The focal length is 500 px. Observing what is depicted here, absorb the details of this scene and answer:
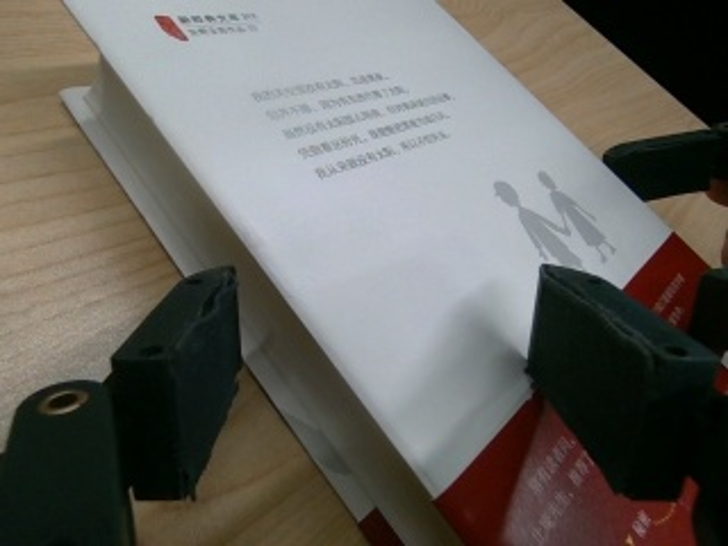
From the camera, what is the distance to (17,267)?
0.106 meters

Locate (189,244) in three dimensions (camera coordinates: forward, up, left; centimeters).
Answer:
(12.5, 0.7, 4.5)

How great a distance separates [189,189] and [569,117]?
0.864 feet

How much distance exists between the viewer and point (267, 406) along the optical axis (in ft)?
0.378

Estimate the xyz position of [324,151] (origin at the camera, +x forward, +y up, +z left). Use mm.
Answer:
(115, 28, 9)

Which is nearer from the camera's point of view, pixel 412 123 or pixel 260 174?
pixel 260 174

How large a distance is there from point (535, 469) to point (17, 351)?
0.343 ft

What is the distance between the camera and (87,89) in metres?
0.143

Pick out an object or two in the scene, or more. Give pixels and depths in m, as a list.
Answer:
- small red logo (171, 26): 0.115 m

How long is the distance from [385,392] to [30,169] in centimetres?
10.6

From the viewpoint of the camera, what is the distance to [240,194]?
9.4cm

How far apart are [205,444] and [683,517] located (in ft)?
0.306

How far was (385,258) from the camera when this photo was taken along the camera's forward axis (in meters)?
0.102

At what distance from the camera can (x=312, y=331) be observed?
8.7cm

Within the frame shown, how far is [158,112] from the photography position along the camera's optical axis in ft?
0.317

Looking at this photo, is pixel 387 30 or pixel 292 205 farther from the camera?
pixel 387 30

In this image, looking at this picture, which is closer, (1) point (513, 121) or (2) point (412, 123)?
(2) point (412, 123)

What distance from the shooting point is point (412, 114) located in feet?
0.492
